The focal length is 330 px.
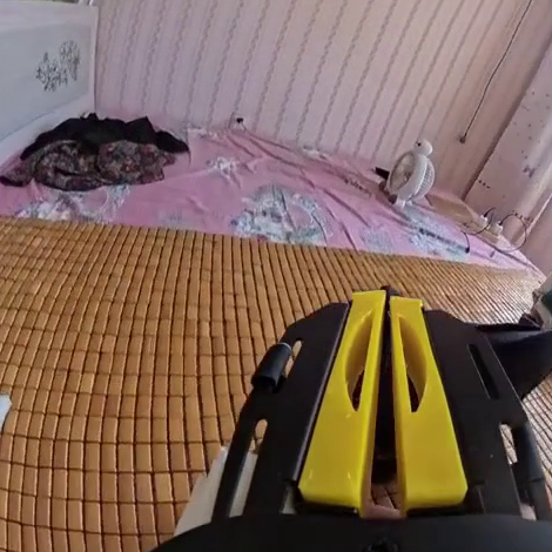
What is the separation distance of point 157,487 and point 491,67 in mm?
2703

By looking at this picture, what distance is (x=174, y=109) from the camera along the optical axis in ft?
5.75

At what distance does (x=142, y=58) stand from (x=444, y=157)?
6.670 feet

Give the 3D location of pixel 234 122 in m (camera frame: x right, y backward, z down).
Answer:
(-0.282, -1.852, -0.865)

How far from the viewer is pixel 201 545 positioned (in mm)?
50

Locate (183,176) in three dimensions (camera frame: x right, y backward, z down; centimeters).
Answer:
(-33.3, -114.9, -33.6)

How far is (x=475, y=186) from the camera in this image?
2.10m

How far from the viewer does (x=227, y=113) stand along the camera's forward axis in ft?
5.96

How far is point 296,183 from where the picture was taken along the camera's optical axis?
134.3cm

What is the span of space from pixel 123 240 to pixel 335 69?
5.333ft

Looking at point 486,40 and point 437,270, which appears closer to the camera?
point 437,270

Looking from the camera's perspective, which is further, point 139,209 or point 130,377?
point 139,209

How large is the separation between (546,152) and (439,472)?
2.42 m

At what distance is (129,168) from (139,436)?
886 millimetres

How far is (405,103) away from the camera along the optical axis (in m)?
1.88

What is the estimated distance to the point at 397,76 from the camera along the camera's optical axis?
5.816ft

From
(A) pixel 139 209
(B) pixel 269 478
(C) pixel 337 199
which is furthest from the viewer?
(C) pixel 337 199

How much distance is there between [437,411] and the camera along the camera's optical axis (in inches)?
2.64

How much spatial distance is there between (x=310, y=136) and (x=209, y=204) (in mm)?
1201

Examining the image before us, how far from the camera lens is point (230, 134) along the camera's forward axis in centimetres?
176.4

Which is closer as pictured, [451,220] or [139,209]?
[139,209]

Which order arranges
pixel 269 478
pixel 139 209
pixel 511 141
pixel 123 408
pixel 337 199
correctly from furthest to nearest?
pixel 511 141, pixel 337 199, pixel 139 209, pixel 123 408, pixel 269 478

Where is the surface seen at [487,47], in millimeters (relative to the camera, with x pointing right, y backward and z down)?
(1292, -1640, -1634)
